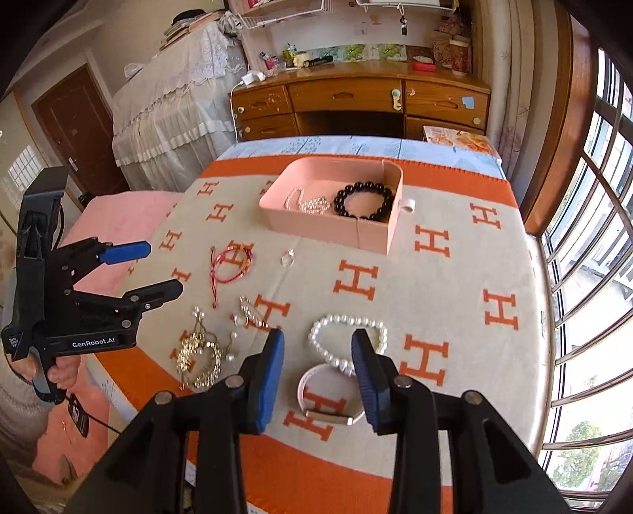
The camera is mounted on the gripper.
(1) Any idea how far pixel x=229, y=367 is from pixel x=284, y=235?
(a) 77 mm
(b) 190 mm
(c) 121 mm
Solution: b
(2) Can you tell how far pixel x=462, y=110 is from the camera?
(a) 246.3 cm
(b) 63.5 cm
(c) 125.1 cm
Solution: b
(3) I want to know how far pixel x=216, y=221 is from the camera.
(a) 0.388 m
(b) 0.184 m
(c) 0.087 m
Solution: a
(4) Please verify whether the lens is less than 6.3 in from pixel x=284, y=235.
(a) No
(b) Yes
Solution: a
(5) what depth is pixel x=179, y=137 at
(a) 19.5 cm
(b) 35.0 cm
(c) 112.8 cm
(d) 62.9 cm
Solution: c
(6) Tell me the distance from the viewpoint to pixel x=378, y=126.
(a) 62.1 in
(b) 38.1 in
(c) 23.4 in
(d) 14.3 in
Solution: b
